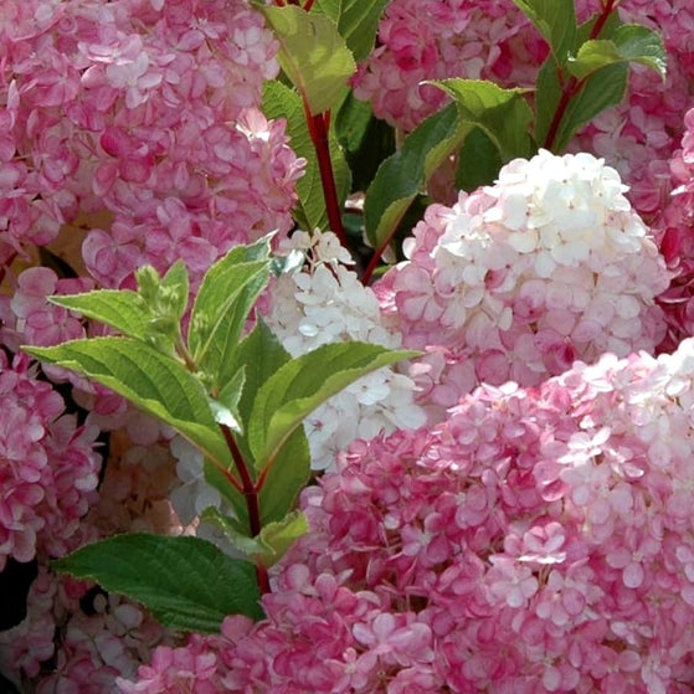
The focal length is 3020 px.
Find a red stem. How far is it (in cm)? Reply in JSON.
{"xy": [250, 500], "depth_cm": 137.6}
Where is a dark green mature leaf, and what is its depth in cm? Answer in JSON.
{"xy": [169, 577], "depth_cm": 139.7}
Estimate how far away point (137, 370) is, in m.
1.346
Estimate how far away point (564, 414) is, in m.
1.363
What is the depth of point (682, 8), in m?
1.677
